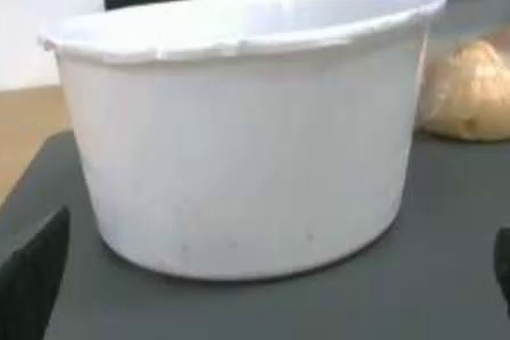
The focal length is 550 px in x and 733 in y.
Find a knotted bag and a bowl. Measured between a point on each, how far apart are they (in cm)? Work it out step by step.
Knotted bag: at (478, 90), depth ≈ 41.6 cm
Bowl: at (245, 126), depth ≈ 24.1 cm
Gap across the image ≈ 18.6 cm
Depth gap = 41.6 - 24.1 = 17.5 cm
Total distance = √(gap across the image² + depth gap²) = √(18.6² + 17.5²) = 25.5 cm
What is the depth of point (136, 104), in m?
0.244
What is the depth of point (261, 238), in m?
0.266
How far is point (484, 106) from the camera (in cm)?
41.5
